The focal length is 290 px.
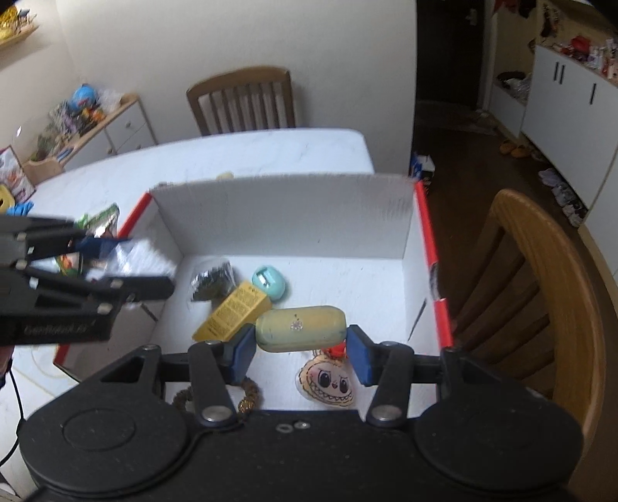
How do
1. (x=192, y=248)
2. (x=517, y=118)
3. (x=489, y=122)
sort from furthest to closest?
(x=489, y=122) → (x=517, y=118) → (x=192, y=248)

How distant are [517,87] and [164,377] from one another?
2.767 metres

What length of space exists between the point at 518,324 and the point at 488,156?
1444 mm

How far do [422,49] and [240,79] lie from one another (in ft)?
6.558

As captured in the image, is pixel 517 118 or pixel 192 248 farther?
pixel 517 118

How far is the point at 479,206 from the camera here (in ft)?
4.611

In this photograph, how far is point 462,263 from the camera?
117.8cm

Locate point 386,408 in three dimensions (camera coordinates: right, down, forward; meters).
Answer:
(0.019, 0.033, 0.058)

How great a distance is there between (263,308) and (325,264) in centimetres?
9.0

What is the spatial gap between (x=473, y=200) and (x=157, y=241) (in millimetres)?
1663

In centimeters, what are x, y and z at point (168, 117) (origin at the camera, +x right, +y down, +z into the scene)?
(-66.2, -71.5, 117.1)

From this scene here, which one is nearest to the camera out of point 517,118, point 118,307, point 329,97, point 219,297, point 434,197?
point 118,307

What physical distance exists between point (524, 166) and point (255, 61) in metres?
2.022

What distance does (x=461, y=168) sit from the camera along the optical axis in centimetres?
164.6

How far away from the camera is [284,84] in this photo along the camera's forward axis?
0.952 meters

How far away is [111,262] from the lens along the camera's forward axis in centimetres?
17.9

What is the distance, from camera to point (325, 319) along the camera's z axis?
142mm

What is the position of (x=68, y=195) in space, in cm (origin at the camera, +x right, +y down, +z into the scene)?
(-63.6, -18.5, 56.7)

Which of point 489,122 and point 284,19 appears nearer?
point 284,19

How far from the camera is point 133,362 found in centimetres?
7.7

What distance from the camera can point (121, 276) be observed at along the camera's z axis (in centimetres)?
14.3

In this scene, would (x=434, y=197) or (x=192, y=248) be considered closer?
(x=192, y=248)

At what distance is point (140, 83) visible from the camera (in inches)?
39.59
